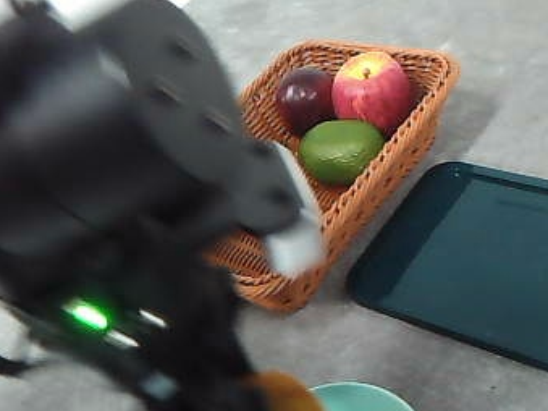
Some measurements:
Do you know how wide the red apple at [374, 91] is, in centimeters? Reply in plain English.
The red apple at [374, 91] is approximately 6.9 cm in width.
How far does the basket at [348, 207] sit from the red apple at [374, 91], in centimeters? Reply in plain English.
From the red apple at [374, 91] to the basket at [348, 207] it is 12.5 cm.
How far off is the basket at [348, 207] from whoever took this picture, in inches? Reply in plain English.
Seen from the camera, the basket at [348, 207] lies at a depth of 21.3 in.
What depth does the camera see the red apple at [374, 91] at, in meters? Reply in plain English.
The distance from the camera to the red apple at [374, 91] is 0.607 m.
